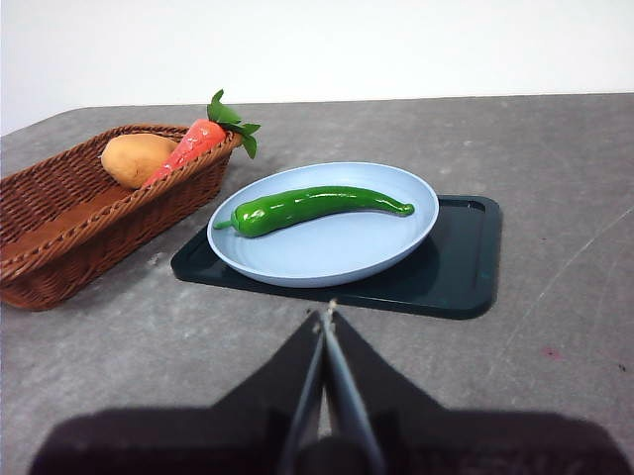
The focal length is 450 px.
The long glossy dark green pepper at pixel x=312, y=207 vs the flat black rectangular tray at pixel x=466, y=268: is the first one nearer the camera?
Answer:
no
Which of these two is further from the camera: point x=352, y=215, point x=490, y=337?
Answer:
point x=352, y=215
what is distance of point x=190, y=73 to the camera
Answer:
roughly 83.1 cm
